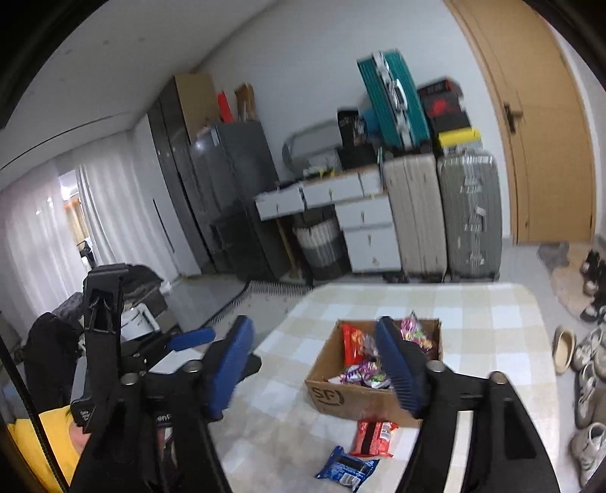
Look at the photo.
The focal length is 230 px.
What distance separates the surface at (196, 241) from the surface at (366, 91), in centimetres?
238.8 cm
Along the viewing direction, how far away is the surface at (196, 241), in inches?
100.2 in
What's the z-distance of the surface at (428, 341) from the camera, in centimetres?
31.5 cm
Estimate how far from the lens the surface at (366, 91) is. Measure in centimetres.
137.4 cm
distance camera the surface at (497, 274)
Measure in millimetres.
1074 mm
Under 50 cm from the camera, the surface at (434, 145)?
no
